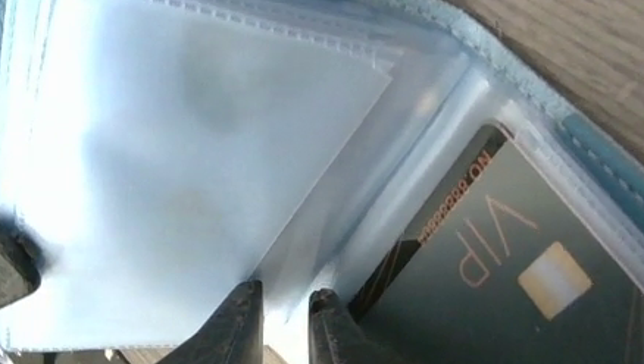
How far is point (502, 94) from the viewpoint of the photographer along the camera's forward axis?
0.347ft

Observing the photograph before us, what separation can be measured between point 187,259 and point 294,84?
4.8 centimetres

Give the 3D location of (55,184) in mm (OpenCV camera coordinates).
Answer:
(-46, 0, 109)

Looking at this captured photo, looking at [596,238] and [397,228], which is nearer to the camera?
[596,238]

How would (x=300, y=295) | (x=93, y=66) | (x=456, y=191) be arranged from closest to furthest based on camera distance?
(x=93, y=66)
(x=456, y=191)
(x=300, y=295)

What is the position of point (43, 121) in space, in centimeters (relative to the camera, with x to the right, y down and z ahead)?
(-4.4, -1.0, 10.0)

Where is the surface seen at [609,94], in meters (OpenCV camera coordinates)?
(0.042, -0.013, 0.096)

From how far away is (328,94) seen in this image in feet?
0.351

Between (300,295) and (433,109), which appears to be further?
(300,295)

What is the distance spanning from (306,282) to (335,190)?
31 millimetres

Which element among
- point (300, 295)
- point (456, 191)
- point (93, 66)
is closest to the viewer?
point (93, 66)

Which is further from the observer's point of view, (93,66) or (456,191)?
(456,191)

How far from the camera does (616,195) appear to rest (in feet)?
0.320

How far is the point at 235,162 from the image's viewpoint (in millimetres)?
114

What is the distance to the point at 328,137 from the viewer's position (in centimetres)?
11.5

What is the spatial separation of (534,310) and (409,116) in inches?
1.56

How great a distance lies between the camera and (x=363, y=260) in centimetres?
13.3

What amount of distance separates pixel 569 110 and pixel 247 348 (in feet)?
0.219

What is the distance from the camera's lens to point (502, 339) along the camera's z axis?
0.364 ft

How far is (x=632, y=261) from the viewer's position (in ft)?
0.312

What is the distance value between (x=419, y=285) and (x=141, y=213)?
54mm

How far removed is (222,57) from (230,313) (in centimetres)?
4.9

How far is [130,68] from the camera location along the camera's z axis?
95mm
